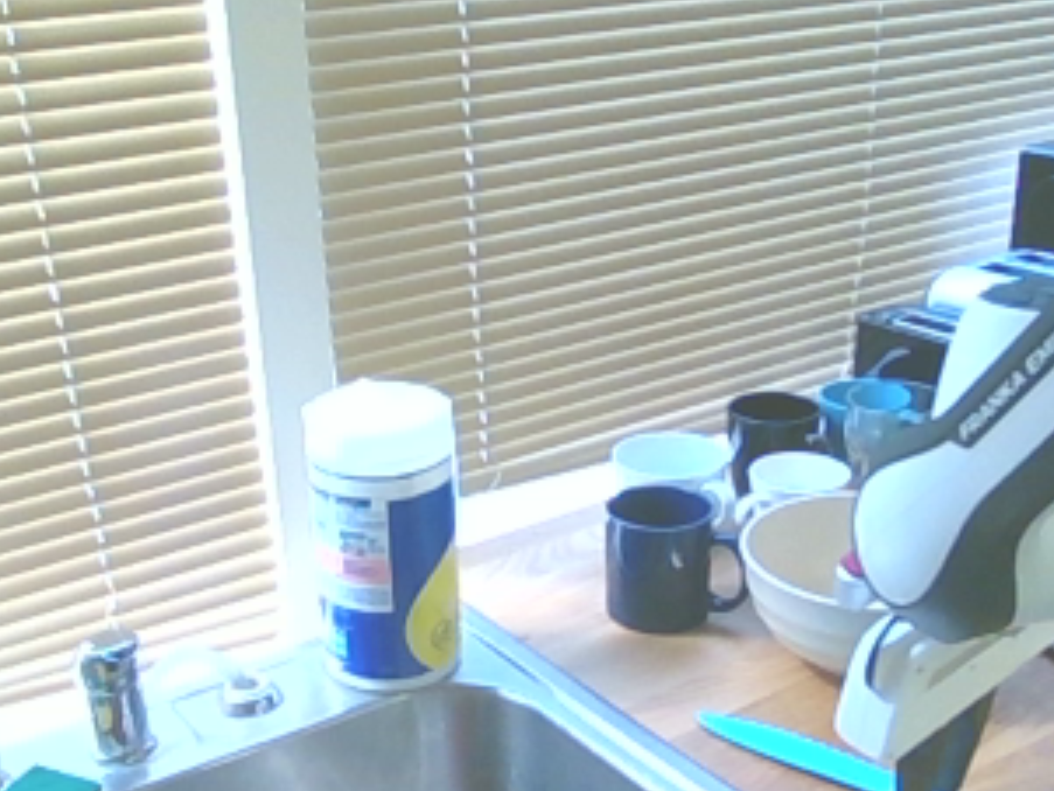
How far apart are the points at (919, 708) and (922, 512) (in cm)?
19.1
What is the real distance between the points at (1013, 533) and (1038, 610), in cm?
5.9
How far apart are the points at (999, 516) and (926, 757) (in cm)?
29.3
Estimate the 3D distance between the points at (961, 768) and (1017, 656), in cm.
8.2
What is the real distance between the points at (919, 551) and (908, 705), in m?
0.166
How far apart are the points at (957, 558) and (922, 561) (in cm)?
1.8
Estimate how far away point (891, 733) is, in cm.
75.0
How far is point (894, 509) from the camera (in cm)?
62.8
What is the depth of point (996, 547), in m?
0.588
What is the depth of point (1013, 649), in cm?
81.6
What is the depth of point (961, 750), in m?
0.849
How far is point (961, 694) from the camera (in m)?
0.791
